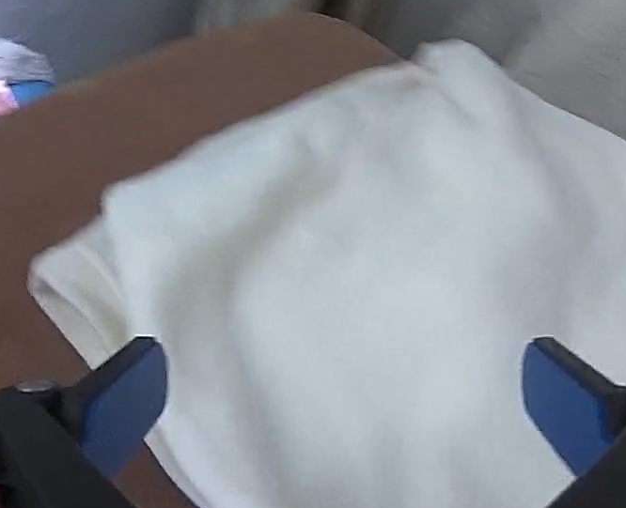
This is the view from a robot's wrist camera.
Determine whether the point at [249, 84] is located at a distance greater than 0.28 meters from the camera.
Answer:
Yes
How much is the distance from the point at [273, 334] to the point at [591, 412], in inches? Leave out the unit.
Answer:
7.7
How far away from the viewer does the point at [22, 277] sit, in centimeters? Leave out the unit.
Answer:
31.8
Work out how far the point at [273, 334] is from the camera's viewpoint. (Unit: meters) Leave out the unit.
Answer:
0.291
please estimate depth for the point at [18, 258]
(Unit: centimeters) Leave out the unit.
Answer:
32.4
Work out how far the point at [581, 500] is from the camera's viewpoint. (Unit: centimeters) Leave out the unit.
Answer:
7.3
